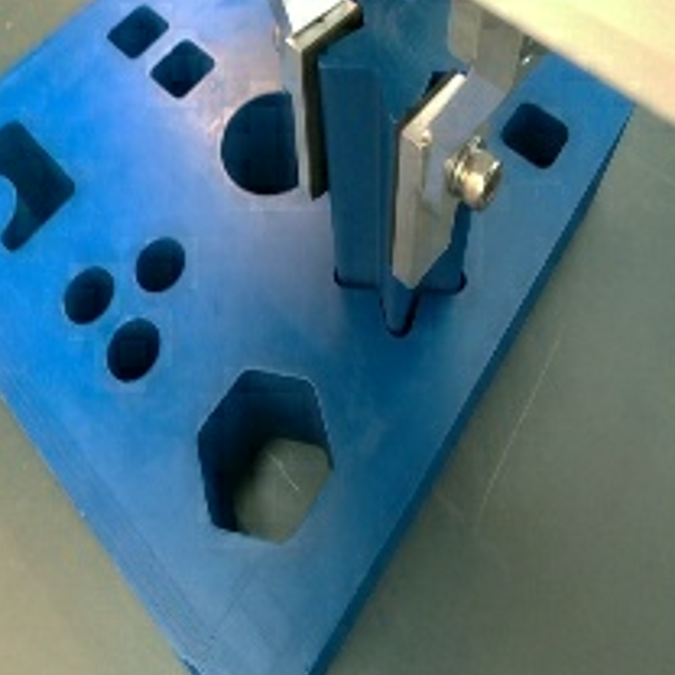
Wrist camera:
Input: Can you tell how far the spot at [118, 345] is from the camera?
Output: around 0.179 meters
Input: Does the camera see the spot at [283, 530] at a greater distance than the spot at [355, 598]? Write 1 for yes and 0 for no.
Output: 1
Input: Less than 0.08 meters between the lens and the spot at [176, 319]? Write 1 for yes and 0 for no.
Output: 0
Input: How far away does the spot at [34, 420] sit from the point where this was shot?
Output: around 0.167 meters
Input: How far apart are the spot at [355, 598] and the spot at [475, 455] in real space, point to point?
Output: around 0.077 meters
